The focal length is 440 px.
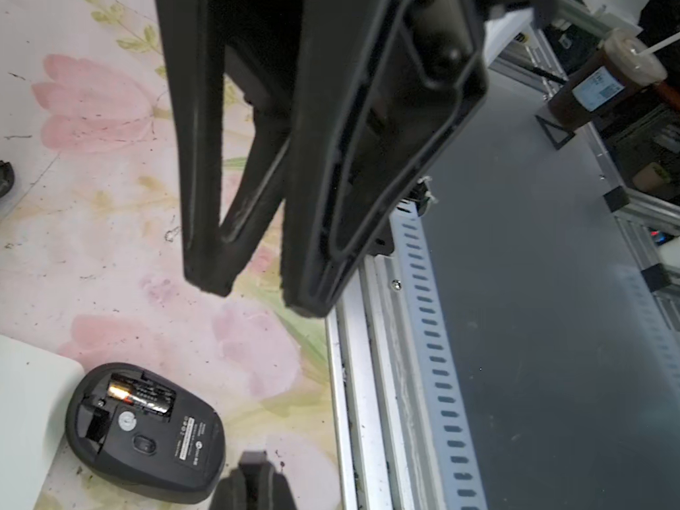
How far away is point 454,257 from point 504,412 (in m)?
0.149

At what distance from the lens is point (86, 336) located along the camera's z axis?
0.263 m

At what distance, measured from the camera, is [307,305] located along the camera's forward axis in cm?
9.9

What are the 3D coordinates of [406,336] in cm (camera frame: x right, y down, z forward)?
(5.5, 6.7, 41.7)

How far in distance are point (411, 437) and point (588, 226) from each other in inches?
18.15

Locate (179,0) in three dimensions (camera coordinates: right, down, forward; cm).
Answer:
(-4.1, -6.1, 10.6)

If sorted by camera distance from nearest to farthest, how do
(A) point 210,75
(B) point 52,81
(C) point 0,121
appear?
(A) point 210,75, (C) point 0,121, (B) point 52,81

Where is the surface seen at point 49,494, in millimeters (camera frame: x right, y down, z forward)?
(-159, 124, 218)

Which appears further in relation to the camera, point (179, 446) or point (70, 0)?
point (70, 0)

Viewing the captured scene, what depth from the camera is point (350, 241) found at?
109 mm

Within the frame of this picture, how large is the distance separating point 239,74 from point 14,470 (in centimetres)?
22.5

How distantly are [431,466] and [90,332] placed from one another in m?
0.274

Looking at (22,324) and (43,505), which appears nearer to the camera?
(43,505)

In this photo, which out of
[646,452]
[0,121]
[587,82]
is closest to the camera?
[0,121]

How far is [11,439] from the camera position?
0.690 feet

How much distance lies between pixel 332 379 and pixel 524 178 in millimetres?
439

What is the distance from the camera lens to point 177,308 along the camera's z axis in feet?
1.010

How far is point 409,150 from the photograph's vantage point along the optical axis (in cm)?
12.4

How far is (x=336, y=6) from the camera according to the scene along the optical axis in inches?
3.48

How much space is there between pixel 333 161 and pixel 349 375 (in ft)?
0.979

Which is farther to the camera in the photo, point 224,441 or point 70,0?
point 70,0

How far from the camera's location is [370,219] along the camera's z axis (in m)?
0.117

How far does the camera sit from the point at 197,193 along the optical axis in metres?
0.105
